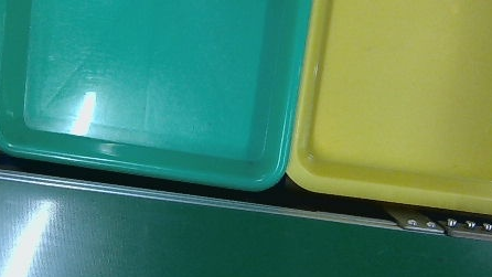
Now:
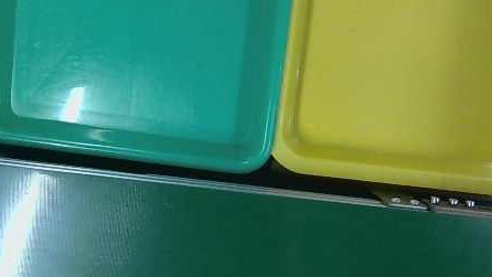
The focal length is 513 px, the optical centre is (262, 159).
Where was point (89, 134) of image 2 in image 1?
[102, 148]
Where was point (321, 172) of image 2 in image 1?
[336, 191]
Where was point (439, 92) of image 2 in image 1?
[457, 110]
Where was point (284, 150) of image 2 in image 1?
[298, 168]
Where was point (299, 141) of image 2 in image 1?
[314, 160]
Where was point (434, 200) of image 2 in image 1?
[450, 222]
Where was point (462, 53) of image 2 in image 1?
[482, 71]
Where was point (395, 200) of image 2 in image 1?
[411, 222]
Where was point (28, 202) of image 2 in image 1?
[40, 218]
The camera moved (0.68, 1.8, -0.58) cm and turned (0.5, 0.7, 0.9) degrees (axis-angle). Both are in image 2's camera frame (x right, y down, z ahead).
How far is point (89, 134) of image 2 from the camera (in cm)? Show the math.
Match in image 1: (102, 148)
Lens distortion: small
Corrected for the turn = (102, 148) rotated by (-0.5, -0.7, -0.9) degrees = (95, 155)
Parallax in y = 155 − 134 = 21 px
Pixels from centre = 155 − 159 = -4 px
Depth = (focal length × move down − pixels from centre × move ahead) ÷ parallax = (513 × 1.8 − (-4) × (-0.58)) ÷ 21 = (923.4 − 2.32) ÷ 21 = 921.08 ÷ 21 = 43.9 cm
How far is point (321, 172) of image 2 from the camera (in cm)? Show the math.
Match in image 1: (336, 191)
Lens distortion: small
Corrected for the turn = (336, 191) rotated by (-0.5, -0.7, -0.9) degrees = (330, 194)
Parallax in y = 194 − 172 = 22 px
Pixels from centre = 194 − 159 = 35 px
Depth = (focal length × move down − pixels from centre × move ahead) ÷ parallax = (513 × 1.8 − 35 × (-0.58)) ÷ 22 = (923.4 − (-20.3)) ÷ 22 = 943.7 ÷ 22 = 42.9 cm
